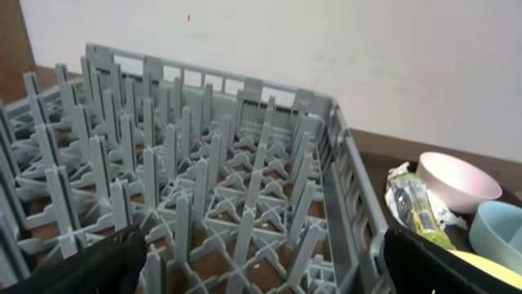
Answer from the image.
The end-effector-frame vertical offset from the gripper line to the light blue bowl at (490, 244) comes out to 17.4 cm down.
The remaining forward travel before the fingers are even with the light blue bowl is 16.4 cm.
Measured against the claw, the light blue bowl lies right.
